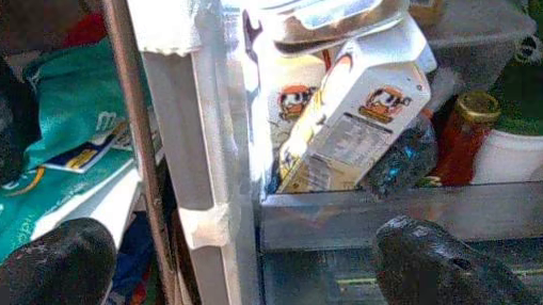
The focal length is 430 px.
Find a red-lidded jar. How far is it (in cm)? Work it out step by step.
Location: (474, 115)
Edges: (444, 185), (484, 92)
Apparent span = sqrt((484 - 444)^2 + (185 - 92)^2) = 101 px
Real span: about 9.6 cm
Distance = focal length * real span / apparent span = 430 * 9.6 / 101 = 40.9 cm
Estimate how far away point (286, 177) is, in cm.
44.6
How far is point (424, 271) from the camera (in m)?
0.079
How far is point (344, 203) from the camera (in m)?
0.445
